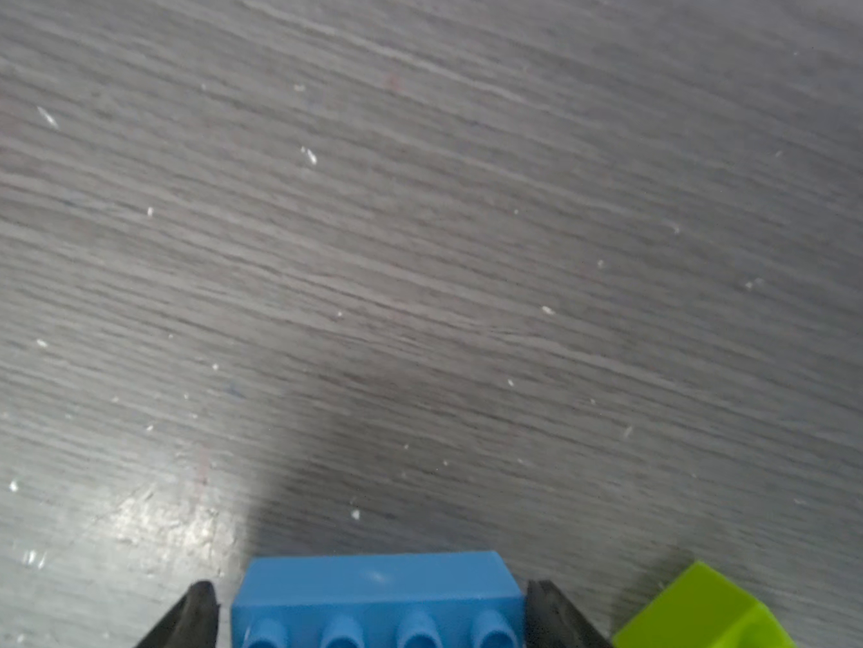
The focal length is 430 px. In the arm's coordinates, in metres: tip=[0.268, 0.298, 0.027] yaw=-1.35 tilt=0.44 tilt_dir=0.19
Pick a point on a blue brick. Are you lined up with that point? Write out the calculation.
Blue brick: at (377, 645)
Going straight down, the gripper lands at: (390, 601)
Gap right in the picture ≈ -0.003 m
Gap up in the picture ≈ -0.001 m
Picture right, in the arm's axes = (cos(yaw), sin(yaw)) = (cos(-1.35), sin(-1.35)) = (0.219, -0.976)
Picture up, in the arm's axes = (-sin(yaw), cos(yaw)) = (0.976, 0.219)
Move = gap right × picture right + gap up × picture up = -0.003 × (0.219, -0.976) + (-0.001) × (0.976, 0.219) = (-0.002, 0.003) m
Target = tip + move = (0.268, 0.298) + (-0.002, 0.003) = (0.266, 0.301) m
Distance to move = √((-0.002)² + 0.003²) = 0.004 m
Lined up (within 0.02 m)? 0.004 < 0.02, so yes
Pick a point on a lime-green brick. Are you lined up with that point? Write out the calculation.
Lime-green brick: at (708, 645)
Going straight down, the gripper lands at: (390, 601)
Gap right in the picture ≈ 0.072 m
Gap up in the picture ≈ -0.010 m
Picture right, in the arm's axes = (cos(yaw), sin(yaw)) = (cos(-1.35), sin(-1.35)) = (0.219, -0.976)
Picture up, in the arm's axes = (-sin(yaw), cos(yaw)) = (0.976, 0.219)
Move = gap right × picture right + gap up × picture up = 0.072 × (0.219, -0.976) + (-0.010) × (0.976, 0.219) = (0.006, -0.072) m
Target = tip + move = (0.268, 0.298) + (0.006, -0.072) = (0.274, 0.226) m
Distance to move = √(0.006² + (-0.072)²) = 0.072 m
Lined up (within 0.02 m)? 0.072 ≥ 0.02, so no
